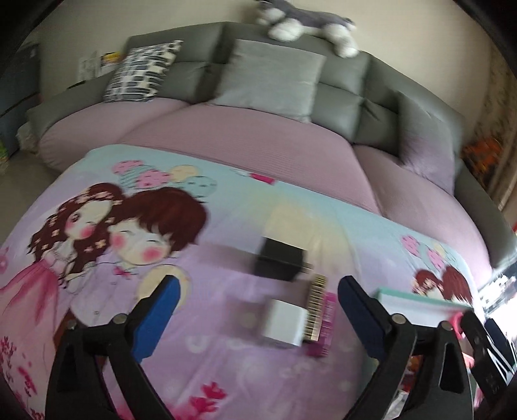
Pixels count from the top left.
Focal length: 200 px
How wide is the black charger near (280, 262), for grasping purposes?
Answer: 5.3 centimetres
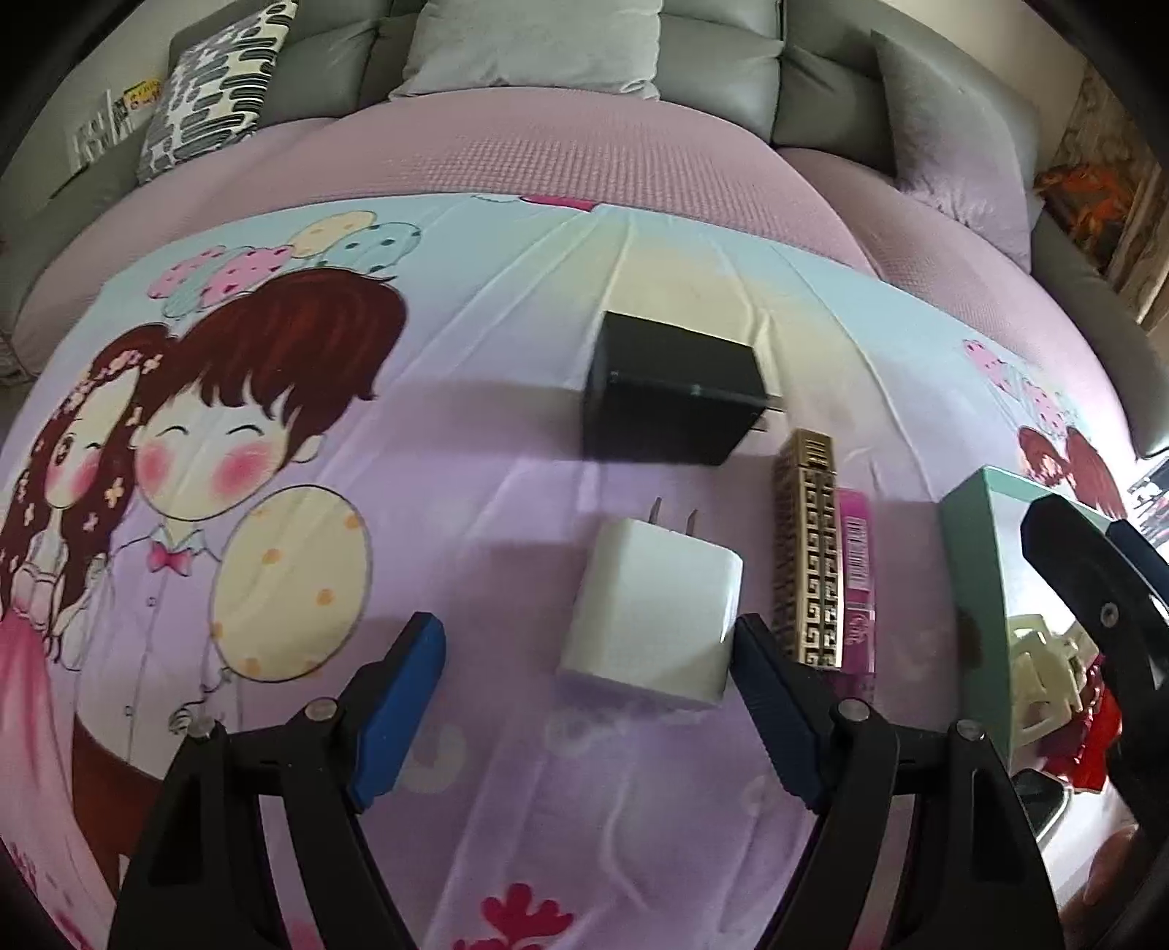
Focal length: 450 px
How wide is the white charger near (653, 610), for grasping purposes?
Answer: 4.0 centimetres
